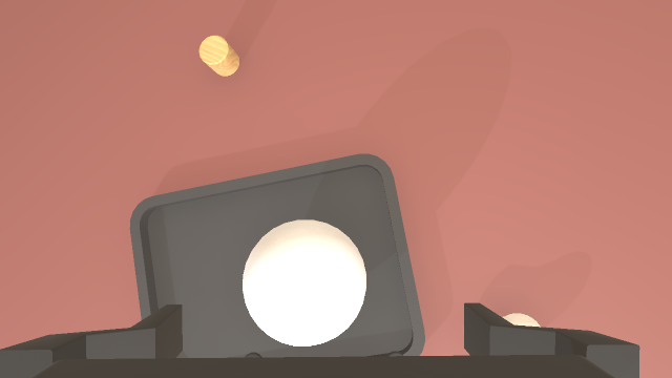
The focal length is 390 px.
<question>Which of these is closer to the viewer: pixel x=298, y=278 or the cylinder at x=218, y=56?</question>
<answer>pixel x=298, y=278</answer>
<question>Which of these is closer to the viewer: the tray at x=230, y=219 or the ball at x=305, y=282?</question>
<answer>the ball</answer>
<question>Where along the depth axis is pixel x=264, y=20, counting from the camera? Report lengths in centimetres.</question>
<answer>27.1 cm</answer>
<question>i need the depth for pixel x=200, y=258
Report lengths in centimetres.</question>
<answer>25.9 cm</answer>
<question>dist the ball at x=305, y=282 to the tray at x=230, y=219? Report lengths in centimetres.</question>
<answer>9.6 cm</answer>
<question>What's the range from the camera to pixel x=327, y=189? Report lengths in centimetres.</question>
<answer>25.2 cm</answer>
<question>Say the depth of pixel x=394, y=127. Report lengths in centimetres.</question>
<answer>25.4 cm</answer>
